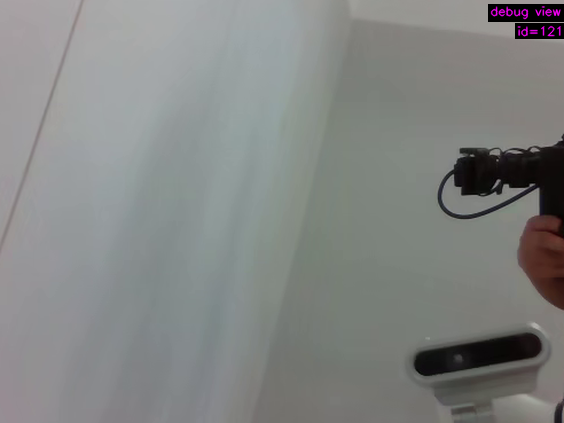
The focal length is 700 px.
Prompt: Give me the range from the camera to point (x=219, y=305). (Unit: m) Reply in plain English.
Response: Maybe 1.2 m.

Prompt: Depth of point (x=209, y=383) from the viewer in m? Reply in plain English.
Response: About 1.2 m.

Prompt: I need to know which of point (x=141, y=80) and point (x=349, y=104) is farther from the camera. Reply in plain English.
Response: I think point (x=349, y=104).

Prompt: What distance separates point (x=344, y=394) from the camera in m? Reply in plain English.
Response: Somewhere near 1.5 m.

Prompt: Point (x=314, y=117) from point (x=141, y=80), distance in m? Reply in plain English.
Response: That's roughly 0.8 m.

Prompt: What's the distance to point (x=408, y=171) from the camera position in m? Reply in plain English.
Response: It's about 1.7 m away.

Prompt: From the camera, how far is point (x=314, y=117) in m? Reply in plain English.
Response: 1.6 m.

